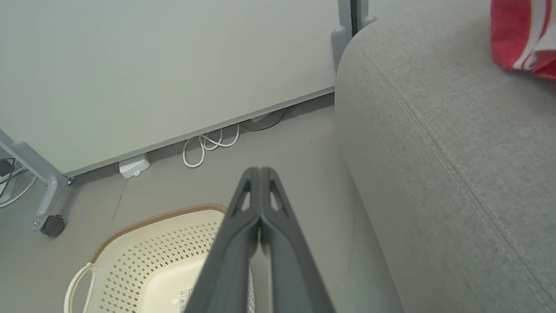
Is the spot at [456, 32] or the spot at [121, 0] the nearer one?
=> spot at [456, 32]
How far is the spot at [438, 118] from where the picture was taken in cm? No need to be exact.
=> 25
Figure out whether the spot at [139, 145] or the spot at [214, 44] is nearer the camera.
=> spot at [214, 44]
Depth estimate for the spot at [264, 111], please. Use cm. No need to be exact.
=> 80
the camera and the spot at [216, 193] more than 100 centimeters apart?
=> No.
